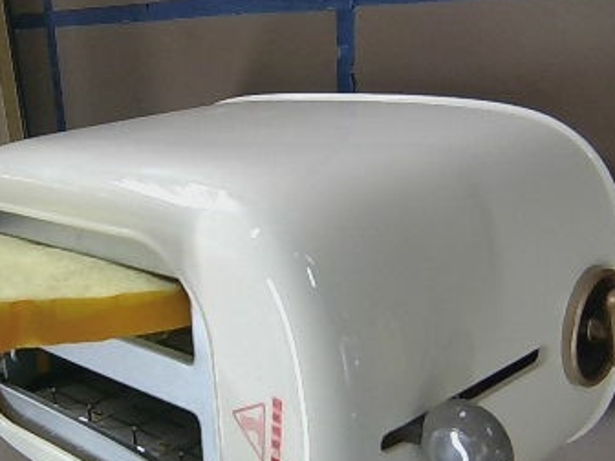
Point column 429, row 99 is at a depth of 34 centimeters.
As the crow flies, point column 429, row 99 to point column 313, row 366 is 17 centimeters.
In this image, the depth of point column 74, row 6 is roughly 52 centimeters.
Between point column 571, row 132 and point column 313, row 366, the one that lies farther from the camera is point column 571, row 132.
Seen from the camera, point column 495, row 68 lies at a depth of 34 centimeters.
The depth of point column 528, row 251 is 26 centimeters.
From the viewpoint of this photo, point column 601, row 397 is 31 centimeters away.
The distance of point column 571, row 132 from point column 495, row 68 is about 5 centimeters.
